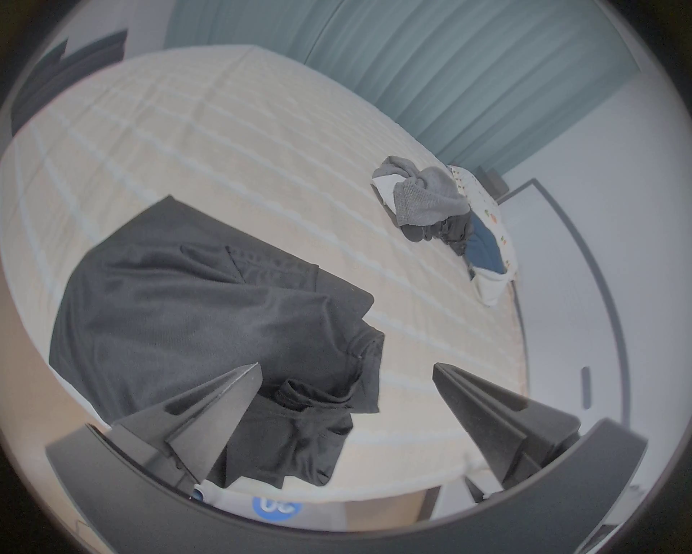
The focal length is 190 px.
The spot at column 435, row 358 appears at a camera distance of 28.6 centimetres.
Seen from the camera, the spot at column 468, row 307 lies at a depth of 41.4 centimetres.
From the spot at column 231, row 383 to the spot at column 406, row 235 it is 37.3 centimetres.
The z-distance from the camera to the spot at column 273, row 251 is 19.9 centimetres.
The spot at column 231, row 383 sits 6.7 centimetres from the camera.
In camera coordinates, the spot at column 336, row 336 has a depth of 19.6 centimetres.
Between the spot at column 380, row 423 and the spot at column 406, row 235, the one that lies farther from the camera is the spot at column 406, row 235.
